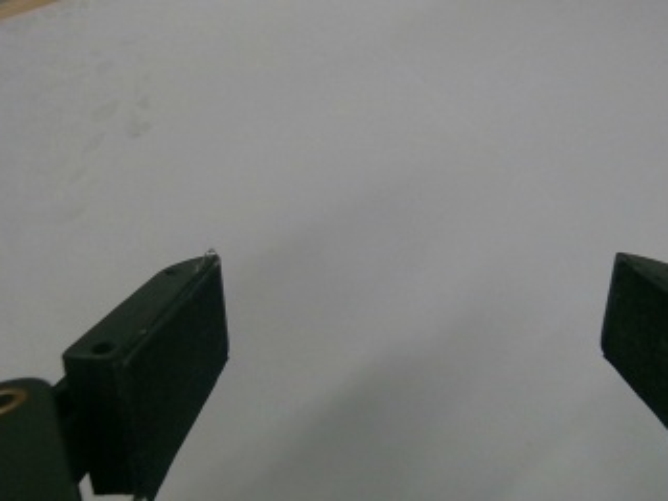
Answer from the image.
The camera's distance to point (543, 105) comes out to 20 centimeters.
Point (109, 44) sits 29 centimeters from the camera.
The direct distance between point (376, 53) and point (1, 99) works out to 21 centimeters.
From the camera's viewpoint, the closer of point (180, 282) and point (109, 295) is point (180, 282).
In camera coordinates, point (1, 99) has a depth of 27 centimeters.
The segment joining point (72, 205) and point (109, 295) has a length of 6 centimeters.
Point (376, 53) lies at roughly 25 centimeters from the camera.
